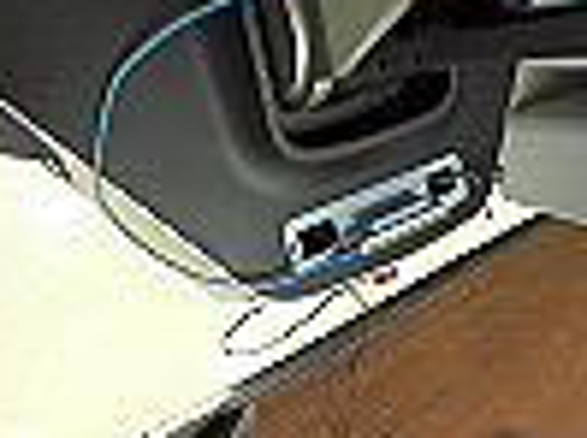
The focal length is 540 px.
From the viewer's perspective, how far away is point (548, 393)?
134.2 centimetres

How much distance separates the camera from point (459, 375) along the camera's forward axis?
1.18 m

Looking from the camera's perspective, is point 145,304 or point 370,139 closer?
point 370,139

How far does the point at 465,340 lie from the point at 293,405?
419 millimetres

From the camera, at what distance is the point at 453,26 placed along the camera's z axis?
314 mm

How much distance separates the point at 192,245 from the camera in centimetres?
45.6

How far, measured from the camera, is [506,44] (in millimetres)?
280

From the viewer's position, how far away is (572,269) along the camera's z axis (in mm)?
1285

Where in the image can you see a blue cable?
(109, 115)

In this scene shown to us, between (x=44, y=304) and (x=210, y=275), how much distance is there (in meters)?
0.37

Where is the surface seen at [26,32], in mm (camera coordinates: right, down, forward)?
(-190, -134, 392)

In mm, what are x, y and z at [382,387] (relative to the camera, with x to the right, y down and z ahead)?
(179, 338, 1080)

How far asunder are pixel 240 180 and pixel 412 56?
0.19 metres

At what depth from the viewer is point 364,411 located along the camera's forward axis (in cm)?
107.2

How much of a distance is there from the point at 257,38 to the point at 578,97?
85.7cm

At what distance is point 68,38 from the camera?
15.84 inches

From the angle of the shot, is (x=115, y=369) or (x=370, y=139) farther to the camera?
(x=115, y=369)

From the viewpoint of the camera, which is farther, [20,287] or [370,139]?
[20,287]
